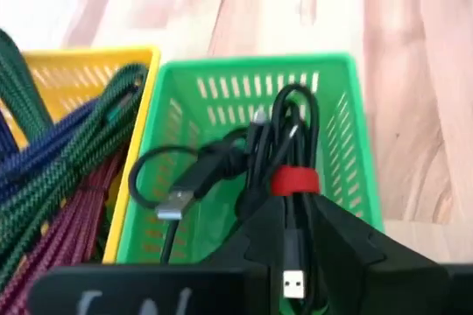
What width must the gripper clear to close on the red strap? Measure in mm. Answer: About 14 millimeters.
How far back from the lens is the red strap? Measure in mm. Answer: About 153 millimeters.
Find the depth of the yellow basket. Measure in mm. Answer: About 184 millimeters.
